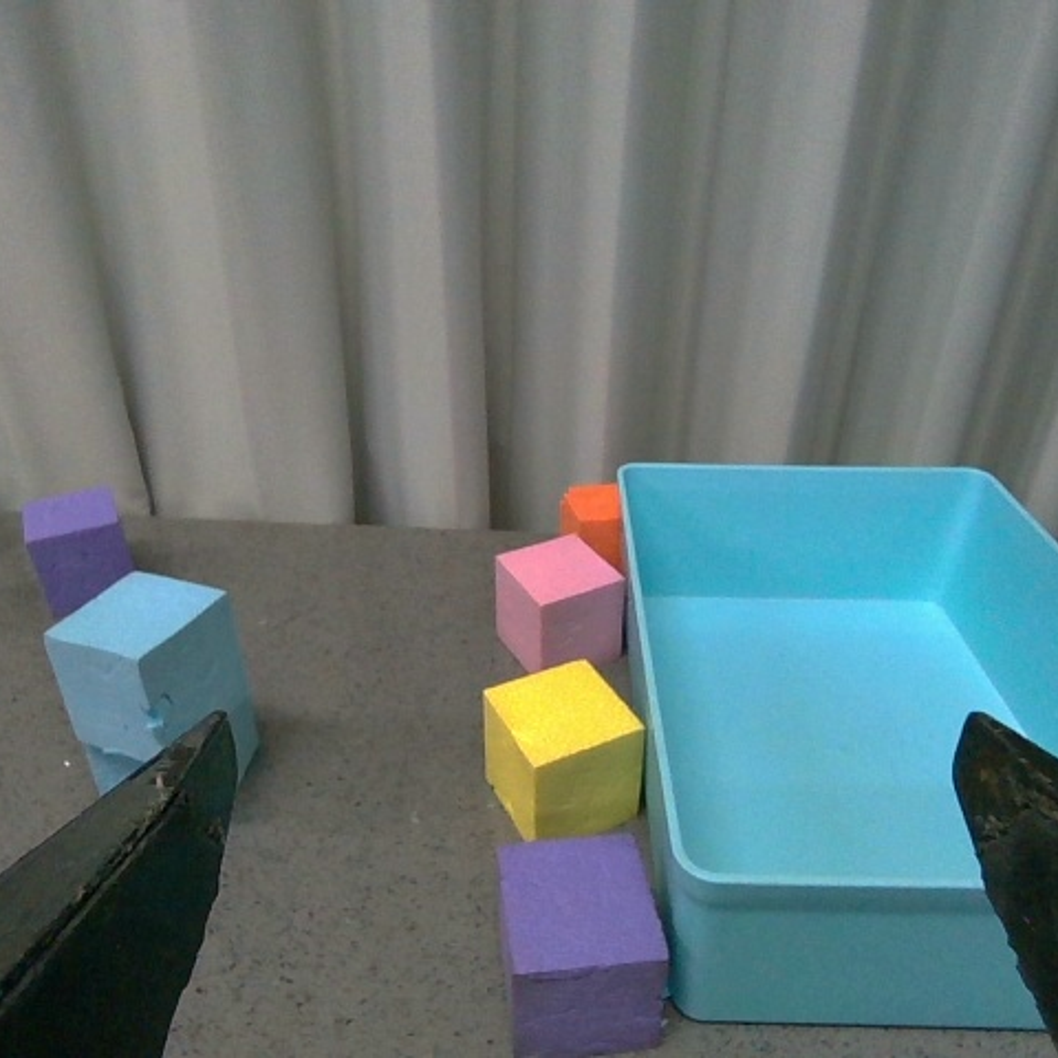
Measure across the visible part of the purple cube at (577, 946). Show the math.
Physical span ≈ 5.9 cm
Edges: (504, 955), (664, 937)
Span in the image = √((664 − 504)² + (955 − 937)²) = 161 px
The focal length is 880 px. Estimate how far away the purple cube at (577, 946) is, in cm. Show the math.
Distance = focal length × physical span / span in the image = 880 × 5.9 / 161 = 32.2 cm
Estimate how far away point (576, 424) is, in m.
0.69
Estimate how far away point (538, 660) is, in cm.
53.5
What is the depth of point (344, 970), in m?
0.38
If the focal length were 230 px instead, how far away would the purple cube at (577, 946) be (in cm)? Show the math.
Distance = focal length × physical span / span in the image = 230 × 5.9 / 161 = 8.4 cm
